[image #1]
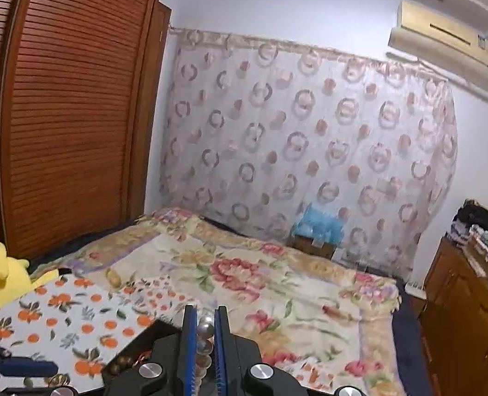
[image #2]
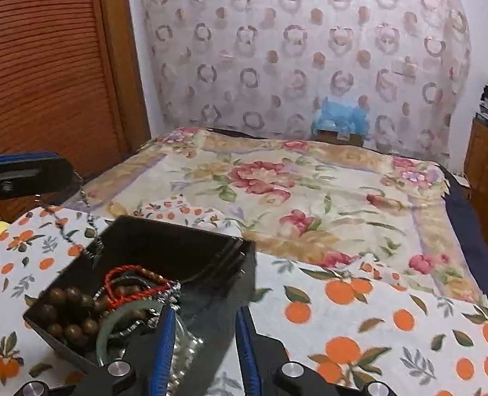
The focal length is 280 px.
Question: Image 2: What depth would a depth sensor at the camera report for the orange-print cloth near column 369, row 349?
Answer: About 17.8 centimetres

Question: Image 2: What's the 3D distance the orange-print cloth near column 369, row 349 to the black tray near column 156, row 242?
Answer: About 19.5 centimetres

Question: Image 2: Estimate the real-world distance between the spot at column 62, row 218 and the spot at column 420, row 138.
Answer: About 203.8 centimetres

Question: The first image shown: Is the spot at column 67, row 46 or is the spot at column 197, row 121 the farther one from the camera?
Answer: The spot at column 197, row 121

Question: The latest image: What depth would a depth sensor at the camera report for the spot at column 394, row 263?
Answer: About 64.1 centimetres

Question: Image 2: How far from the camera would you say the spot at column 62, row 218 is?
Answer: About 34.3 centimetres

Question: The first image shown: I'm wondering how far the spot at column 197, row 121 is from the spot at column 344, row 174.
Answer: About 122.8 centimetres

